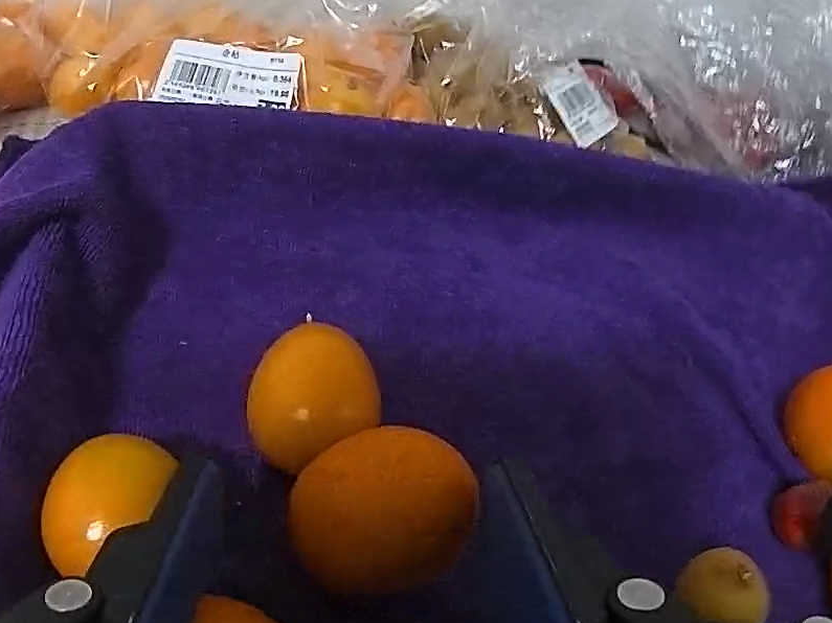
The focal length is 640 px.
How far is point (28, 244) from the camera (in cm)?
15.1
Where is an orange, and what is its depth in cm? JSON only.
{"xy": [384, 509], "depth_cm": 11.5}
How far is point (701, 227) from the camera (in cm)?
24.9
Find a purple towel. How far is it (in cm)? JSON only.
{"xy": [467, 261], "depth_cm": 22.5}
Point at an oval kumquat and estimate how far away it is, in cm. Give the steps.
Pixel: (310, 393)
Endpoints: (248, 431), (367, 357)
Size in pixels = sqrt((367 - 248)^2 + (431 - 357)^2) = 140 px
Physical size ≈ 3.3 cm
Depth = focal length * physical size / size in pixels = 640 * 3.3 / 140 = 15.1 cm
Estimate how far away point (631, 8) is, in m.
0.280
